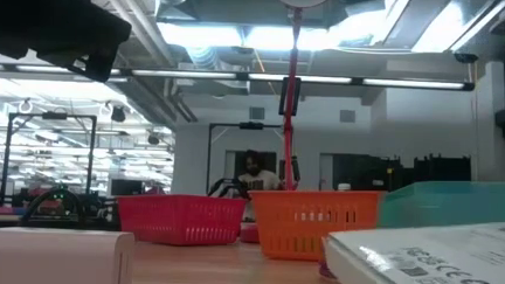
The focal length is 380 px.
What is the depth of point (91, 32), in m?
0.23
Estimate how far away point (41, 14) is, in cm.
23.4
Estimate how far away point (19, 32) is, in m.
0.23
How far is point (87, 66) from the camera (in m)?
0.33
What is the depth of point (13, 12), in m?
0.23
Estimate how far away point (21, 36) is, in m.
0.23
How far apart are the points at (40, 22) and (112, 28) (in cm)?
4.3
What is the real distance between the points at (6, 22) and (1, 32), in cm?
0.7
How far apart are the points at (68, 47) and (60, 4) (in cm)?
2.8
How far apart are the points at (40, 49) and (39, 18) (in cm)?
3.1
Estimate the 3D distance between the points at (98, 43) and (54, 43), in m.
0.03
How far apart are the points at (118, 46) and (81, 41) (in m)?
0.11
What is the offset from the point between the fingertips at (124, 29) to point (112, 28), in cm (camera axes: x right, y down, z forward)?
-0.5, 0.1, -0.4
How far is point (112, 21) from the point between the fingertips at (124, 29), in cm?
0.8
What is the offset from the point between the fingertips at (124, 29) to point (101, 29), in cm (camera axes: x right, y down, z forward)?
-1.2, 0.2, -0.5
